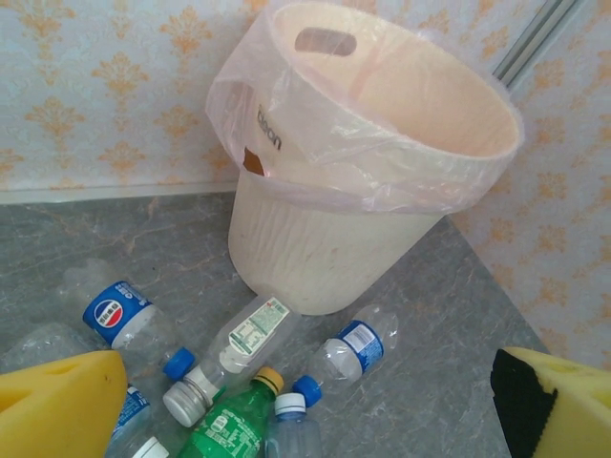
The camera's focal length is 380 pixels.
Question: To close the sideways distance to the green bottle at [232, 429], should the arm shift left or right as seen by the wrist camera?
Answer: left

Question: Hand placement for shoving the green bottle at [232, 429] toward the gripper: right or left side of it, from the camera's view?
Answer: left

